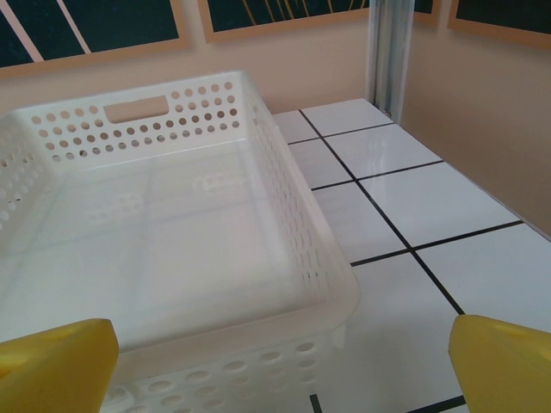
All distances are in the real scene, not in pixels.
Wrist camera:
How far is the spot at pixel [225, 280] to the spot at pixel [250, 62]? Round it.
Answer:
They're about 32 centimeters apart.
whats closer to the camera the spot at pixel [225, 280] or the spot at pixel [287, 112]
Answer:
The nearer one is the spot at pixel [225, 280].
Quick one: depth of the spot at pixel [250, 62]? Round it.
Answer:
It's about 45 centimeters away.
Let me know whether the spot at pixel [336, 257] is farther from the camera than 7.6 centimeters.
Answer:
Yes.
